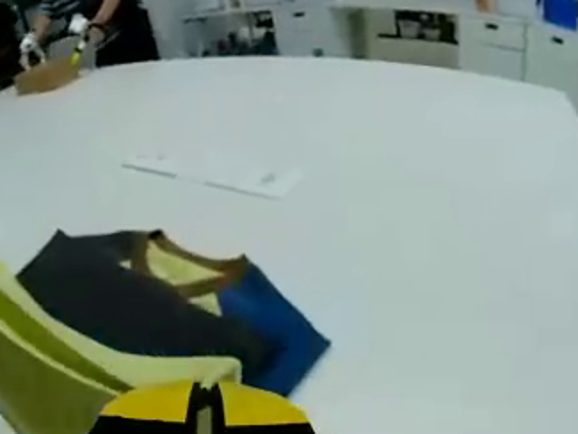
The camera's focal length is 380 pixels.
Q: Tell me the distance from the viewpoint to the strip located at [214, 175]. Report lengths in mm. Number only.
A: 500
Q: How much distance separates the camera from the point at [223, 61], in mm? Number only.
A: 1009
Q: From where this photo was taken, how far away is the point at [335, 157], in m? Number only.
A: 0.508
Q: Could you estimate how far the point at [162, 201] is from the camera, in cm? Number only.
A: 46.4
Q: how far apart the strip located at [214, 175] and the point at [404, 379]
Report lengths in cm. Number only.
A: 35.9
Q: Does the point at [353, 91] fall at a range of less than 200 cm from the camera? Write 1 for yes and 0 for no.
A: 1
